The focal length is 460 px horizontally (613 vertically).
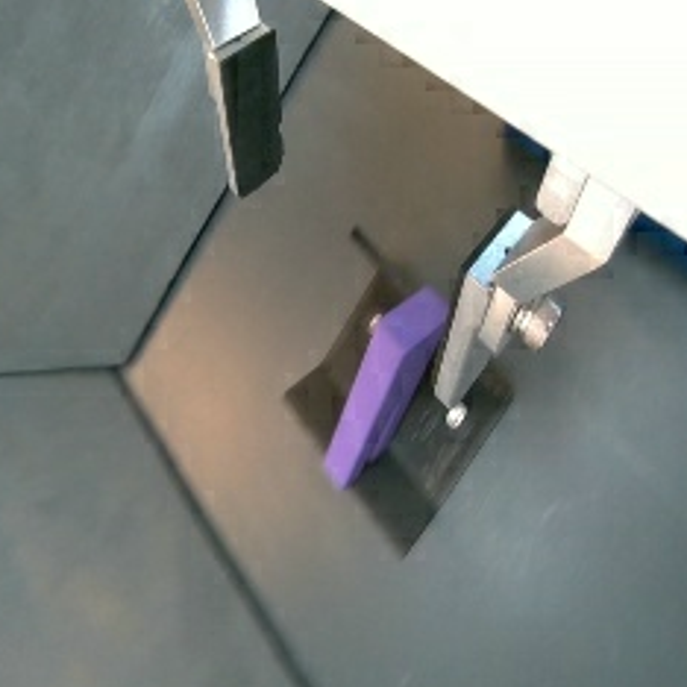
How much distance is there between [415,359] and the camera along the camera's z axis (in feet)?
0.85

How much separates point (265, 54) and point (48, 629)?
1.126ft

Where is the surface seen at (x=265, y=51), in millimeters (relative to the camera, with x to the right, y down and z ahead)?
(-25, -70, 145)

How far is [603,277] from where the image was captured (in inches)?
12.08

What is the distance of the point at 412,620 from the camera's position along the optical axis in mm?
326

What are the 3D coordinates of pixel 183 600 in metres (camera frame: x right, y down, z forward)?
(-0.126, 0.151, 0.351)

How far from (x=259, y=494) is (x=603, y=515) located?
248 millimetres

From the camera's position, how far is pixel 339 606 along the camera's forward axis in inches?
13.57

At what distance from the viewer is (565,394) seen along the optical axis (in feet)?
1.01

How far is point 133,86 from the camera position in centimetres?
37.0

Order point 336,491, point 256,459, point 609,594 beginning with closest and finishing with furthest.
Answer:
point 609,594 → point 336,491 → point 256,459

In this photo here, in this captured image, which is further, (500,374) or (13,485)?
(13,485)

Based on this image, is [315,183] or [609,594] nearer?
[609,594]

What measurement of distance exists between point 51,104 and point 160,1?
10.8 centimetres

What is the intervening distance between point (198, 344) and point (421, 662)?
26.6cm

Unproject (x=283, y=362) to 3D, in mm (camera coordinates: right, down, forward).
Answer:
(-50, 12, 380)

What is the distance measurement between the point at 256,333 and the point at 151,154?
147 millimetres

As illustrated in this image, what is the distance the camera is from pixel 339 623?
343 millimetres

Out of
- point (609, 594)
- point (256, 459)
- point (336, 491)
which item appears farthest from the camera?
point (256, 459)

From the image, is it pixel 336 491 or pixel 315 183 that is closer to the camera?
pixel 336 491

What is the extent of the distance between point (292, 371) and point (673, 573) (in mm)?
272

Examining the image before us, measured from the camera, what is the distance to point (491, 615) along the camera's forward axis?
0.31 m

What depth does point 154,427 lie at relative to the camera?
41.9 cm
